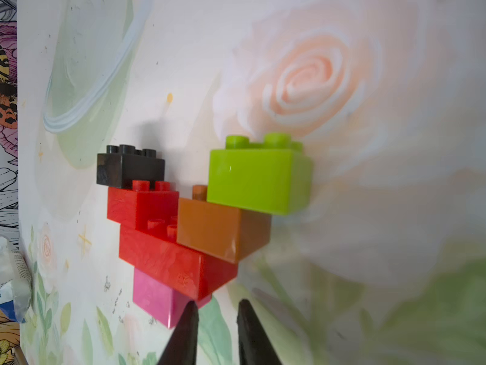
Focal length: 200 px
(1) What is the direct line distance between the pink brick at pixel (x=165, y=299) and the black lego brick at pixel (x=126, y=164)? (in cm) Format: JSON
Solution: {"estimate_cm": 7.4}
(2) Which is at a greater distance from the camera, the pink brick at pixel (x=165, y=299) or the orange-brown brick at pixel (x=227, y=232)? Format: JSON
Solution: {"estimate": "pink brick"}
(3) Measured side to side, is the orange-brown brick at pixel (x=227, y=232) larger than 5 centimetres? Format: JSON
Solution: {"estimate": false}
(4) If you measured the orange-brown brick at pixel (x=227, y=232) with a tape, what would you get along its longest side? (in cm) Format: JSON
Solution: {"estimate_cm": 4.2}
